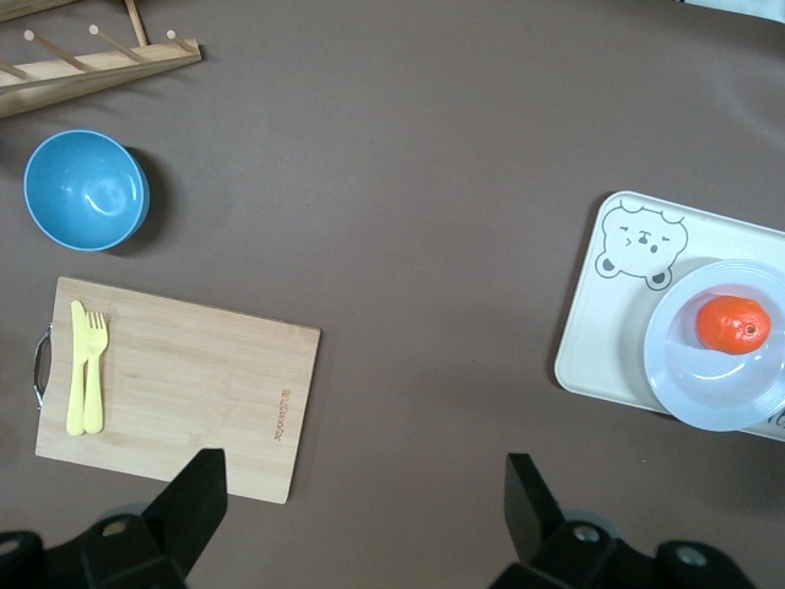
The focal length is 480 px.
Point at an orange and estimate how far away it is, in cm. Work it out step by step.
Pixel: (734, 323)
Endpoints: (733, 296), (733, 354)
Apparent size = 354 - 296 = 58 px
Physical size ≈ 7.1 cm
Distance = focal length × physical size / apparent size = 480 × 7.1 / 58 = 58.8 cm
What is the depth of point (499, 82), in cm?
58.3
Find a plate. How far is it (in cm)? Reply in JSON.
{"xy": [723, 398], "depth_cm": 63.4}
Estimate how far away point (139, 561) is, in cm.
9.4
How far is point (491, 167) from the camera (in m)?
0.595
